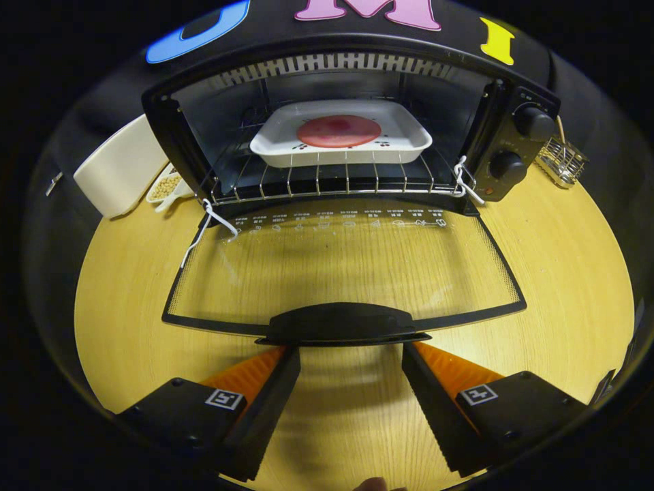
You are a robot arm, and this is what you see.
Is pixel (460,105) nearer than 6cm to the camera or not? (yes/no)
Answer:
No.
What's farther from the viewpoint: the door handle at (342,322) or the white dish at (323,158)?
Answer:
The more distant is the white dish.
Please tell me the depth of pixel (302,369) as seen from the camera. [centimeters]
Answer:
Maybe 15.3cm.
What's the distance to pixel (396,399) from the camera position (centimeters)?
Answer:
Somewhere near 12.9cm.
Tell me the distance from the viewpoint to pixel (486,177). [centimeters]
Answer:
17.5cm, roughly.
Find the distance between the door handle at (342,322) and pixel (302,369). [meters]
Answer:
Roughly 0.067m in a straight line.
